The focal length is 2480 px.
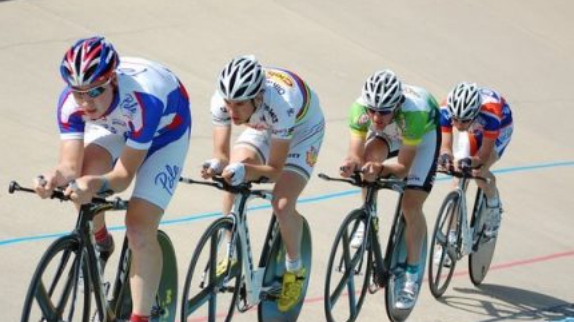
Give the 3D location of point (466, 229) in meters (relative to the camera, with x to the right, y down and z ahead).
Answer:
(1.16, 0.44, 16.09)

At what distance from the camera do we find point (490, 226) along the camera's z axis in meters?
16.7

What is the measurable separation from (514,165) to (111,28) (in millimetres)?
4421

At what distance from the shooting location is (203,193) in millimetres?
18990

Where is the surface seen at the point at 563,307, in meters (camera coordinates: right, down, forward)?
(1.77, 0.94, 15.91)

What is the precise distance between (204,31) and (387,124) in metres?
12.4

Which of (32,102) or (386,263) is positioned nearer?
(386,263)

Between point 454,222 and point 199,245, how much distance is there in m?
4.58

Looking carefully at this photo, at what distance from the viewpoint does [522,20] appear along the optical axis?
3346 centimetres

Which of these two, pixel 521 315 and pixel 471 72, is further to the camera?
pixel 471 72

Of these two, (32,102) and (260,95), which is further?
(32,102)

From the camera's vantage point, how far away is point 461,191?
638 inches

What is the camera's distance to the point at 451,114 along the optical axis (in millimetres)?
15801

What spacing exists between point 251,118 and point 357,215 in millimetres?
1860

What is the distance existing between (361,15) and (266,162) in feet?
56.6

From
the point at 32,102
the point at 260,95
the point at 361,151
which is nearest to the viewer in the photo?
the point at 260,95

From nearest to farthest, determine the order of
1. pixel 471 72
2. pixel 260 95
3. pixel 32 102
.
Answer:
pixel 260 95 < pixel 32 102 < pixel 471 72

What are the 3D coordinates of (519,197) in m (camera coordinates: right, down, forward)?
(2.01, 0.31, 21.45)

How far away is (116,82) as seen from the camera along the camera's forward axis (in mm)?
10262

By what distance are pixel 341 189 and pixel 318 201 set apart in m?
1.06

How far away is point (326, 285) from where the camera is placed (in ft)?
43.7

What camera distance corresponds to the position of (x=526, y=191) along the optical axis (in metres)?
21.8

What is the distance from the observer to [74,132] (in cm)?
1045
